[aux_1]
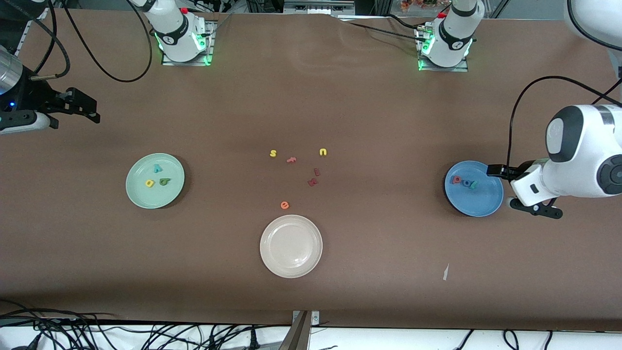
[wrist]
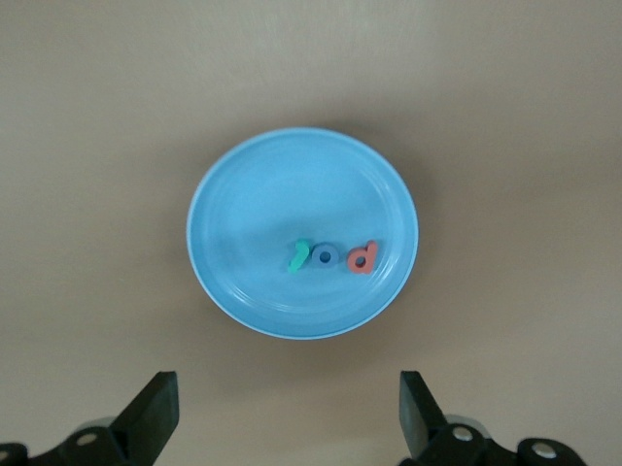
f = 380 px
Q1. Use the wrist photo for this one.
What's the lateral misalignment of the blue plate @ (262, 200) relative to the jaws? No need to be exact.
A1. Left 35 millimetres.

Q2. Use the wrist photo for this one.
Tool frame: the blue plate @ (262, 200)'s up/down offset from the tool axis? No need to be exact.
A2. Up 80 millimetres.

